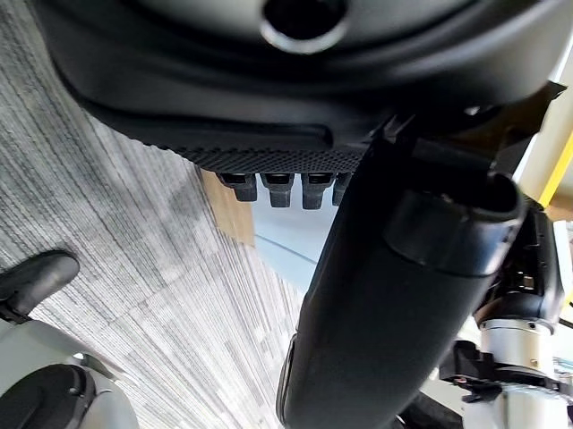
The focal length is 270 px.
Given point 37,130 and point 400,80, the farther one from the lens is point 37,130.
Measured point to point, point 355,87 and point 185,370 are 96 cm apart.
Measured from the camera, the closer of point 46,298 and point 185,370 is point 46,298.
In camera coordinates, point 355,87 has a depth of 4 cm.
The camera depth at point 7,253 is 42 cm.
The z-distance from the camera to point 149,342 is 68 cm.
